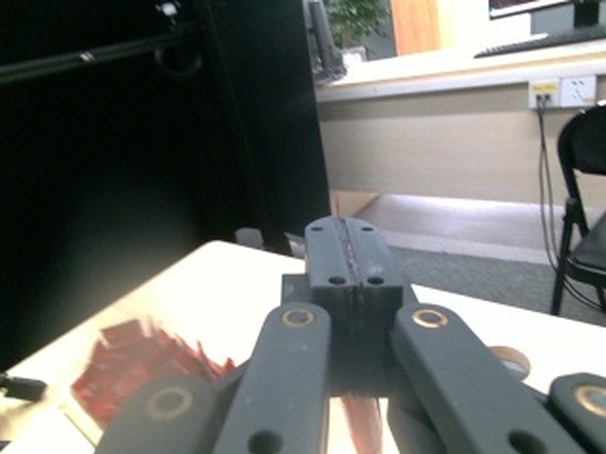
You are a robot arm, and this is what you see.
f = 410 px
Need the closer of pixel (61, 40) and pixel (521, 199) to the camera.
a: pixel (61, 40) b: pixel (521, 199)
a
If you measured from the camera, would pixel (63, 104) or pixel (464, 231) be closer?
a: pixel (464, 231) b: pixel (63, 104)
b
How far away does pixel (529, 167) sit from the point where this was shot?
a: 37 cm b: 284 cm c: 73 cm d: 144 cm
d
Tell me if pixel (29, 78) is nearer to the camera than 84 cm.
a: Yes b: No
b
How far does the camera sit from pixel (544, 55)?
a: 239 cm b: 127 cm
b
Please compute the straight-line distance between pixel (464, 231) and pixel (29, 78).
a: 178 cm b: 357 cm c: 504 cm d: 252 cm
a
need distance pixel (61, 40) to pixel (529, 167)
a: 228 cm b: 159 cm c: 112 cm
b
